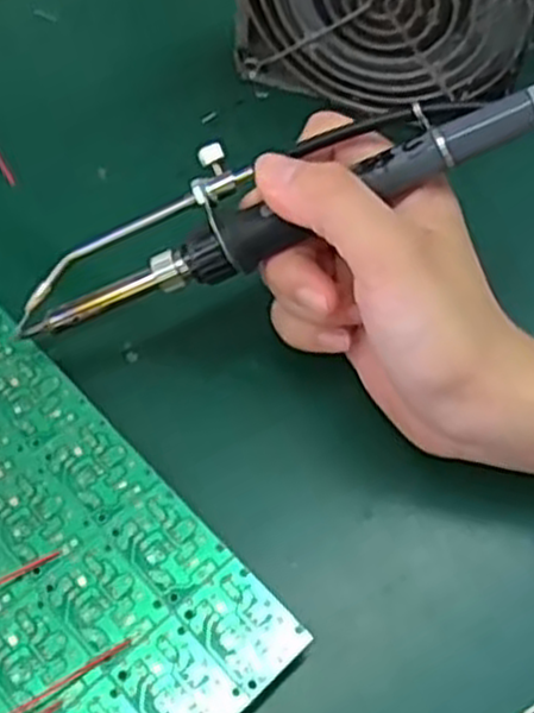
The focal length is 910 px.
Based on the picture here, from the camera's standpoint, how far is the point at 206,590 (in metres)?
0.28

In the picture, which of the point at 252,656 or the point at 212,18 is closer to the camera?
the point at 252,656

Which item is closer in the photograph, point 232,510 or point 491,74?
point 232,510

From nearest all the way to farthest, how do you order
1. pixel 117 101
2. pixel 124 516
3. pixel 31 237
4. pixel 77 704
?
pixel 77 704 → pixel 124 516 → pixel 31 237 → pixel 117 101

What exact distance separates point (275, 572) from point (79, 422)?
0.269 feet

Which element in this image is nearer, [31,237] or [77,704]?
[77,704]

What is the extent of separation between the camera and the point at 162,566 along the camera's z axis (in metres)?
0.28

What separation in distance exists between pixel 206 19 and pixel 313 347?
0.19 m

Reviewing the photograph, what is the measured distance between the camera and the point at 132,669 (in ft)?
0.88

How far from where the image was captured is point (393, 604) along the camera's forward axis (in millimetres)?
295

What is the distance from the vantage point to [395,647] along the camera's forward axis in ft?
0.94

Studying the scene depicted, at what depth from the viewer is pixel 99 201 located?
36.6 centimetres

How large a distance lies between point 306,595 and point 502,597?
64 millimetres

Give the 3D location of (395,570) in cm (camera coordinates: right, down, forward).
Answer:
(4.2, 7.0, 30.1)

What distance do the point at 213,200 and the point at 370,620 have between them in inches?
5.67

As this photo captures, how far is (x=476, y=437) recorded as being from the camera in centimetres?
28.7

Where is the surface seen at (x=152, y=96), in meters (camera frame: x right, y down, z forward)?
(-0.051, -0.117, 0.404)

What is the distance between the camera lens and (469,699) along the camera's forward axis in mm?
281

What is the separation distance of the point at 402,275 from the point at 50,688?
0.516 feet

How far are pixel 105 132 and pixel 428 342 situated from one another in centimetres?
19.7

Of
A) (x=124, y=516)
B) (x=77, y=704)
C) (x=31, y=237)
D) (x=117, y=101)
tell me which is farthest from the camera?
(x=117, y=101)

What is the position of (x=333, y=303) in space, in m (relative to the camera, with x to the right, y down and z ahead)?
(0.021, -0.017, 0.291)

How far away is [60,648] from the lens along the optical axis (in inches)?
10.66
